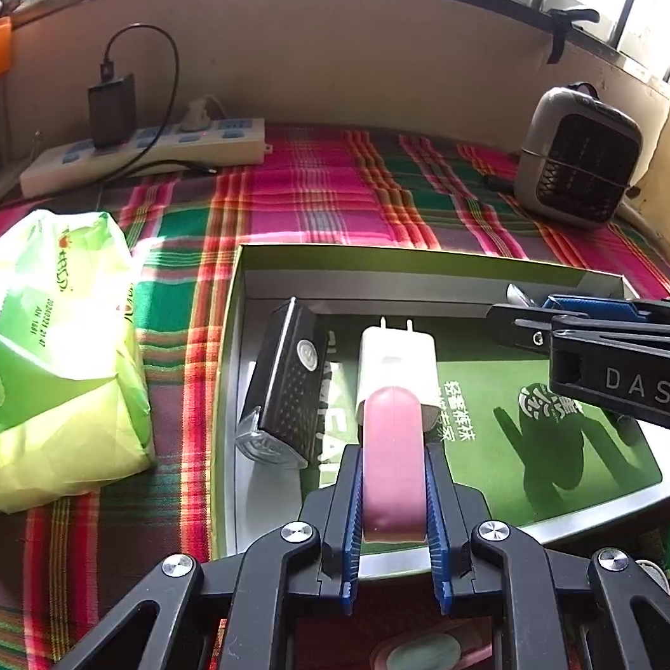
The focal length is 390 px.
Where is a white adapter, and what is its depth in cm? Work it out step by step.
Location: (392, 357)
Opposite edges: (358, 371), (438, 376)
Span in pixels = √((438 - 358)² + (376 - 371)²) = 80 px
Actual span ≈ 3.2 cm
Depth = focal length · actual span / span in pixels = 390 · 3.2 / 80 = 15.6 cm
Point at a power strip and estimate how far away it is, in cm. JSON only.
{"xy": [233, 142], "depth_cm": 28.6}
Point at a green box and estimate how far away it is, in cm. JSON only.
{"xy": [604, 477], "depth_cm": 16.6}
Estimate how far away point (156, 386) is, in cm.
15.2
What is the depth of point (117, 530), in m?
0.109
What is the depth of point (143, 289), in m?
0.183
